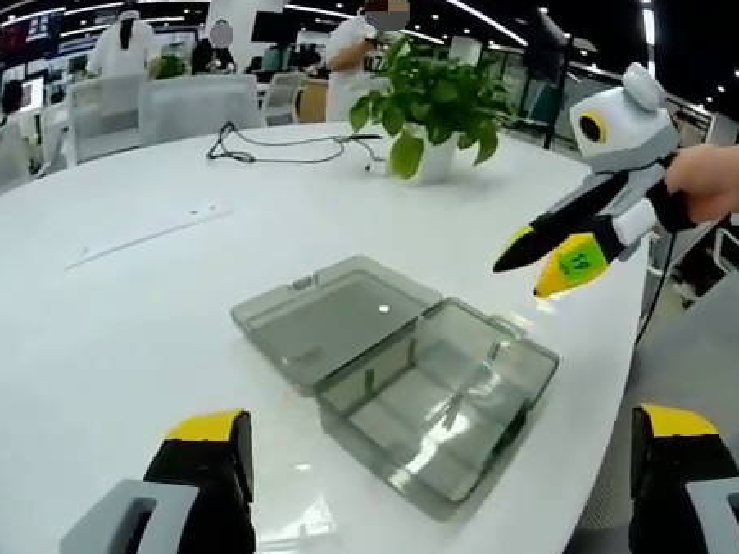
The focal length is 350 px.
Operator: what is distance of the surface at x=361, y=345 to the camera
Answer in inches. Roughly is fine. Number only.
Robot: 11
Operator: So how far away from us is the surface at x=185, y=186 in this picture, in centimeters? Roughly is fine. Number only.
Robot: 59
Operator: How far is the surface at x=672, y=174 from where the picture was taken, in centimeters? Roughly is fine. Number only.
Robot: 17
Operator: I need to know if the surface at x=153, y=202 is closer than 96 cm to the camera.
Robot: Yes.
